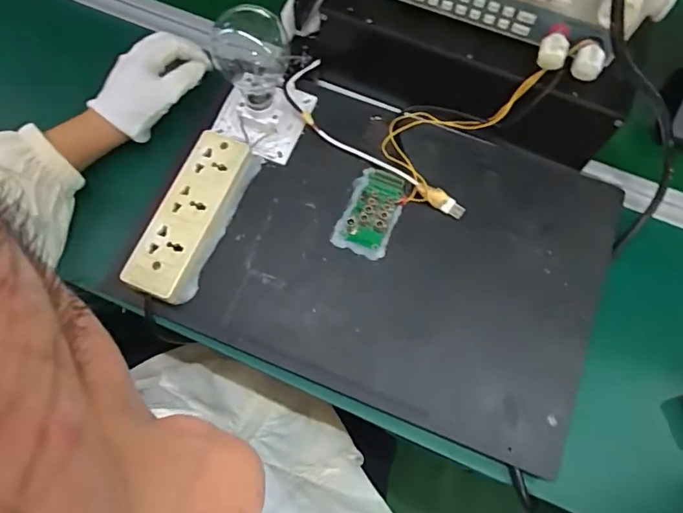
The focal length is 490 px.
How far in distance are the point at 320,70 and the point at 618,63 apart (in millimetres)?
293

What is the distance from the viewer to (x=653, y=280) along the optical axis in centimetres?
50.6

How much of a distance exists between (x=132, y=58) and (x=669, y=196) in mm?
571

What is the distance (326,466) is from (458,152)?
349mm

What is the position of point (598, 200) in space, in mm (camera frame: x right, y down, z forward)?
(256, -56, 492)

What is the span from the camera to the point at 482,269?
47.4 cm

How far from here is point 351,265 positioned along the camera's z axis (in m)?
0.479

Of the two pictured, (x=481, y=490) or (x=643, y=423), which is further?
(x=481, y=490)

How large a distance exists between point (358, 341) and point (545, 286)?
18.7 cm

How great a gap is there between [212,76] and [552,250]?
0.392 meters

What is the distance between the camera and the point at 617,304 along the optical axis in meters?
0.512

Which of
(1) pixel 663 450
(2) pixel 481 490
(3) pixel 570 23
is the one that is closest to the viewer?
(3) pixel 570 23

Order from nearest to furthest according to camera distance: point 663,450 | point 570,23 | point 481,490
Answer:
point 570,23 < point 663,450 < point 481,490

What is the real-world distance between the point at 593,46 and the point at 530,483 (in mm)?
373

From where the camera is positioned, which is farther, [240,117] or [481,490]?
[481,490]

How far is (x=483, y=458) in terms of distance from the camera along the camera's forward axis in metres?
0.425

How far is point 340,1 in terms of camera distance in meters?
0.473

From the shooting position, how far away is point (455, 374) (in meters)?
0.451

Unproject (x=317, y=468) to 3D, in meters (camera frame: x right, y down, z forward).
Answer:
(-0.024, 0.213, 0.496)

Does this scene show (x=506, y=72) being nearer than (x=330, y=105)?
Yes

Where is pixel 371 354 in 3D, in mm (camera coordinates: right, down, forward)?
(28, 90, 455)

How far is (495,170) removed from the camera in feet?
1.660

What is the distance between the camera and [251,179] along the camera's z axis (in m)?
0.512
